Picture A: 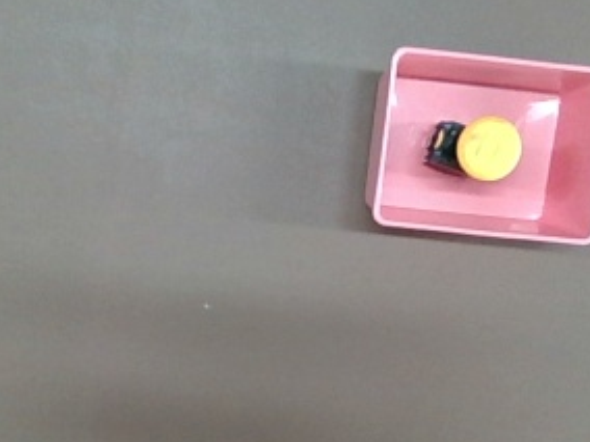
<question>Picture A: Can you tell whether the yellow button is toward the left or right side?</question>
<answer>right</answer>
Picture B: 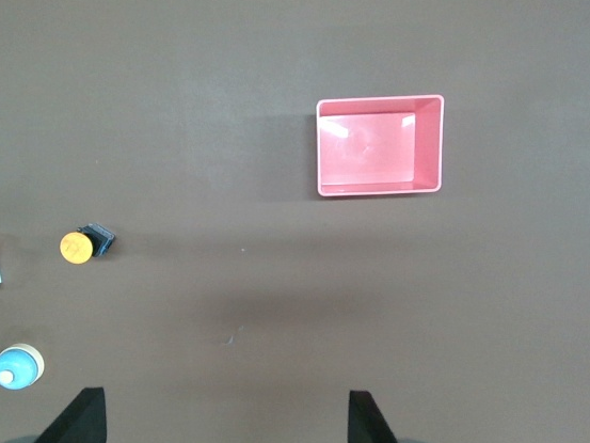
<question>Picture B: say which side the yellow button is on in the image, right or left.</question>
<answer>left</answer>
